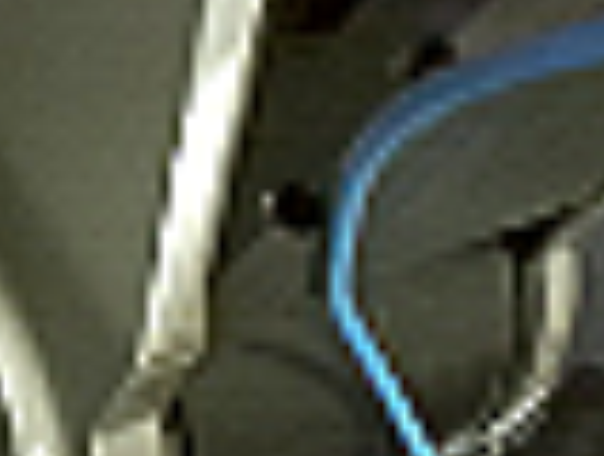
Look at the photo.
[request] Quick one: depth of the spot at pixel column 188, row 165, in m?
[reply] Around 0.163 m
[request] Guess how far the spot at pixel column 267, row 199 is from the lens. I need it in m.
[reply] Around 0.172 m
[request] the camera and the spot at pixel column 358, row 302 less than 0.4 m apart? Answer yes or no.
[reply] Yes
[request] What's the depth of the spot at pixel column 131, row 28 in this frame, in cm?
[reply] Around 16.4 cm
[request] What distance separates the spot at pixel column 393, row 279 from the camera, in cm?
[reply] Around 23.0 cm
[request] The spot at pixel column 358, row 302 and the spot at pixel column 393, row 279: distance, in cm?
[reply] Around 1.6 cm
